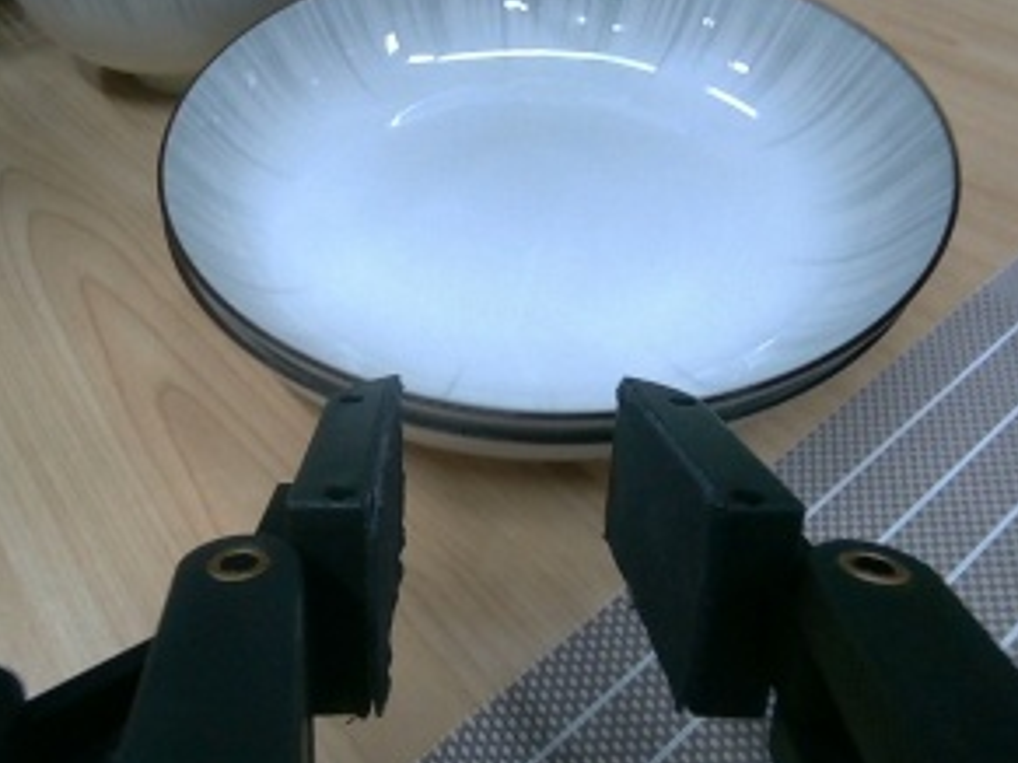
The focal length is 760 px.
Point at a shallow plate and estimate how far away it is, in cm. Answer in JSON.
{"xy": [522, 194], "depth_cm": 20.8}
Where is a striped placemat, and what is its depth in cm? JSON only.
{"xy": [991, 460], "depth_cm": 16.0}
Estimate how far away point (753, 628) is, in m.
0.073
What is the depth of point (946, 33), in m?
0.266
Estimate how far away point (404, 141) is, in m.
0.222
